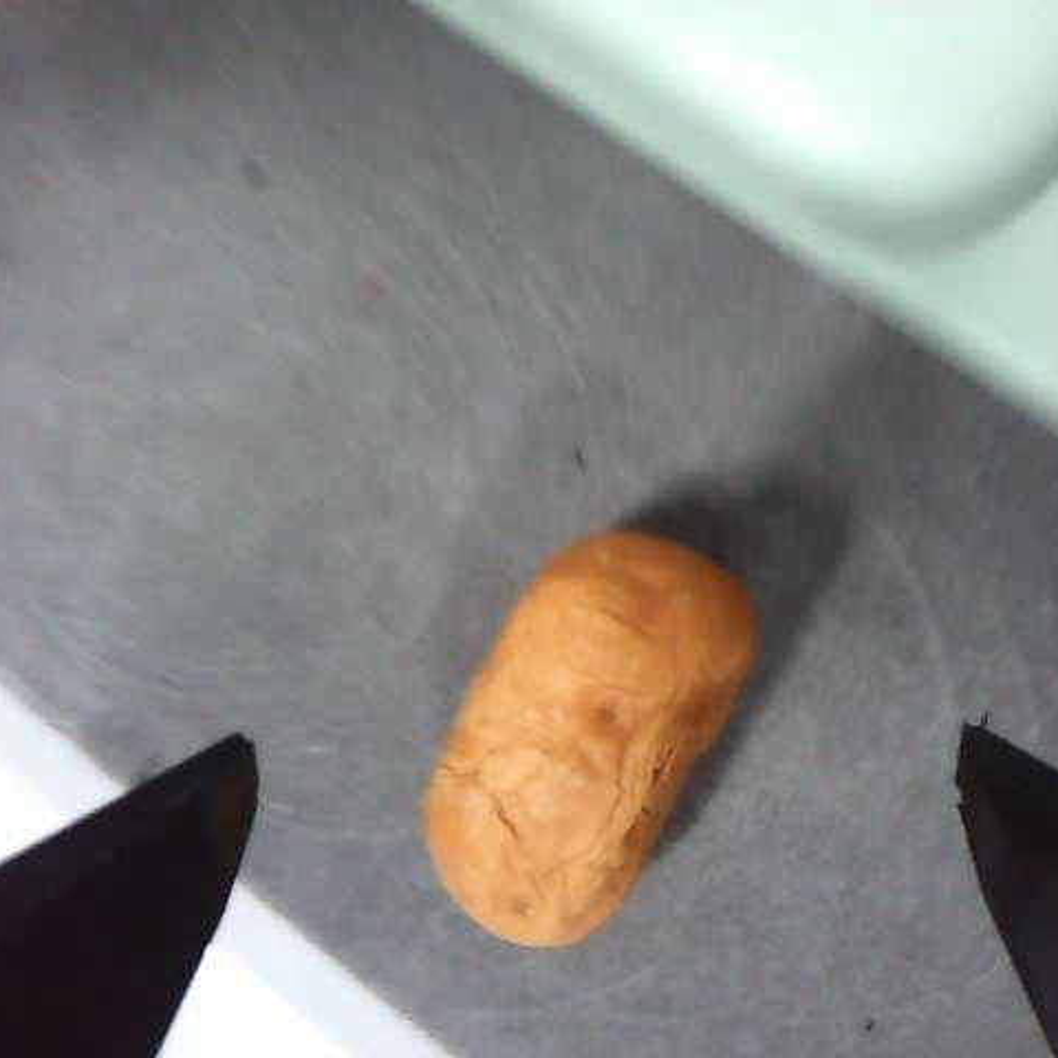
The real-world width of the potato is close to 46 millimetres.
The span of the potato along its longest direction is 88 millimetres.
